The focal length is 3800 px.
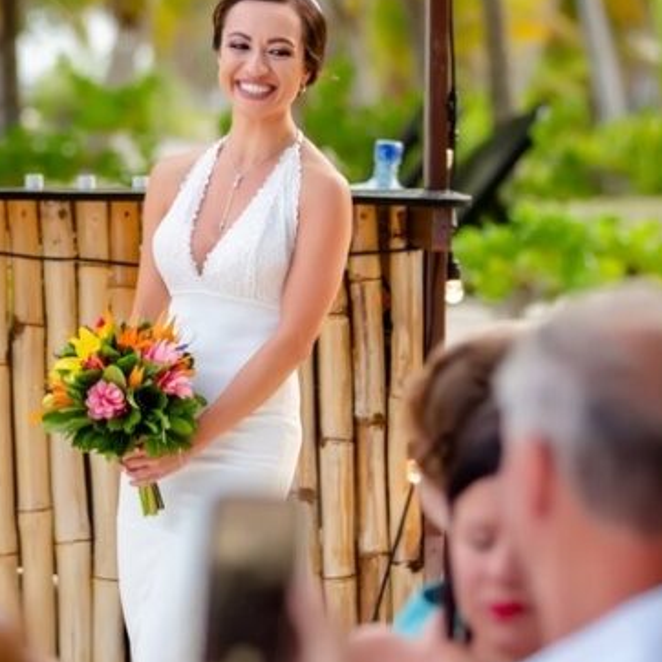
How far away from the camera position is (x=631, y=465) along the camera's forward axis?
12.1ft

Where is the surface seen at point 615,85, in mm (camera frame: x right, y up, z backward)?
(4330, 3745, -57790)

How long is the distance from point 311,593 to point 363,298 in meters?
5.58

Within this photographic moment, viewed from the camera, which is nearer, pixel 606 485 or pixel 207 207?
pixel 606 485

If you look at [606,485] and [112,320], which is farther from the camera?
[112,320]

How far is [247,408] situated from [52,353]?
1.39 m

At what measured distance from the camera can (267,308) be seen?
830 centimetres

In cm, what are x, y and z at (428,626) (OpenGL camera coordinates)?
(12, -37, -480)

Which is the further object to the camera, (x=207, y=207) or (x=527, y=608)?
(x=207, y=207)

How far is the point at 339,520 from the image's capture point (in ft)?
31.0

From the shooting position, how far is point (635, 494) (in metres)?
3.70

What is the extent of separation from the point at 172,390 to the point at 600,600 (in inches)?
168

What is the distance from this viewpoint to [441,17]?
9416 millimetres

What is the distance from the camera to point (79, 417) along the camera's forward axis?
26.4ft

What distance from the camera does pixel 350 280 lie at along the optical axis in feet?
31.0

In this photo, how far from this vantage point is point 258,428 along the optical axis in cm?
832

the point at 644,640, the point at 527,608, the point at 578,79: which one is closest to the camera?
the point at 644,640

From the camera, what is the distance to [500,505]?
4514 mm

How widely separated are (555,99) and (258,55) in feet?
178

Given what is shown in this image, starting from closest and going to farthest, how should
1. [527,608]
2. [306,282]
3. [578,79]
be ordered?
[527,608], [306,282], [578,79]

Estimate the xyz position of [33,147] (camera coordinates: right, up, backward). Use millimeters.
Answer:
(-2734, 1690, -34856)

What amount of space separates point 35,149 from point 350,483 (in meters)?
25.5

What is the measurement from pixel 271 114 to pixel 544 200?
3617cm
